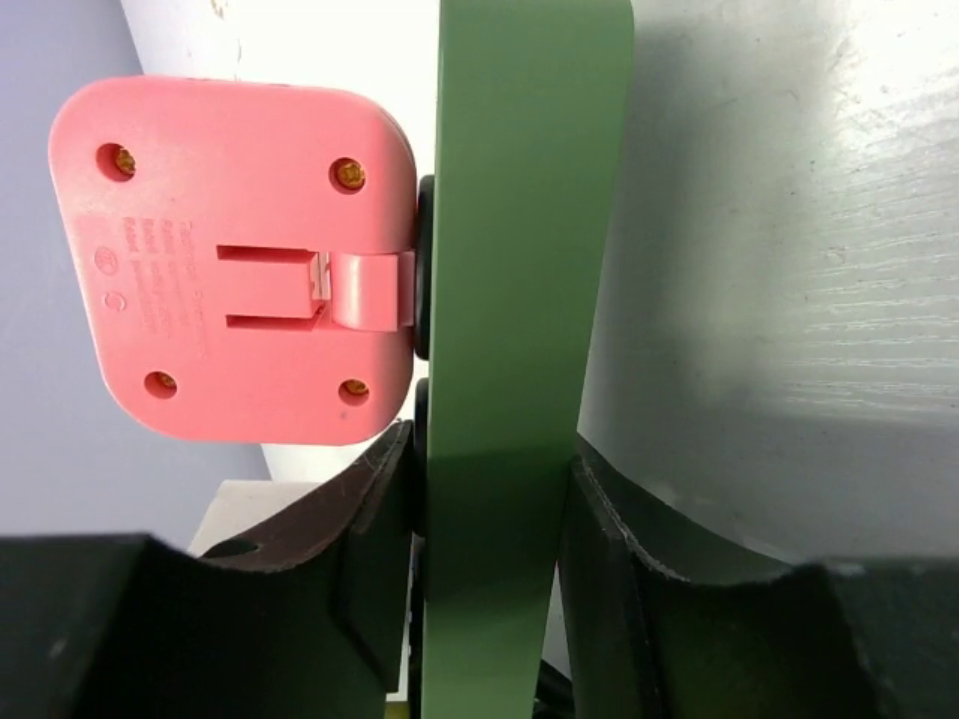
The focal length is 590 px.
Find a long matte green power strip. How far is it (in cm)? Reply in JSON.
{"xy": [534, 71], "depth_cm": 8.6}
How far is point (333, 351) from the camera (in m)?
0.107
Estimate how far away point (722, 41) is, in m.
0.104
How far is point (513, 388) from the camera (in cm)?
10.9
